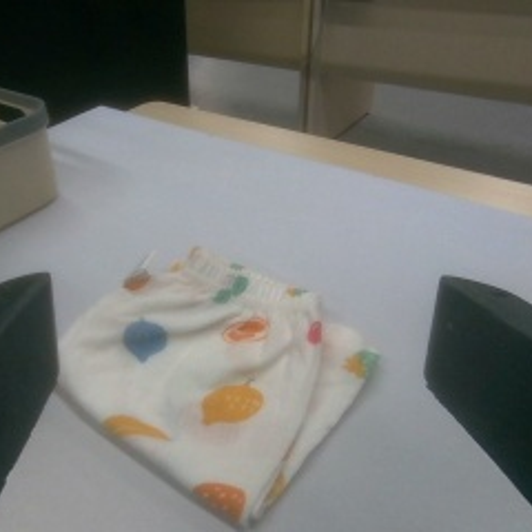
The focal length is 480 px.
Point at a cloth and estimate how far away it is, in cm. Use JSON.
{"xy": [211, 373], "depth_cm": 27.5}
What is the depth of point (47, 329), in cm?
8.9
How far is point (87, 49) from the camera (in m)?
1.24
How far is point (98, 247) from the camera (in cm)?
40.3
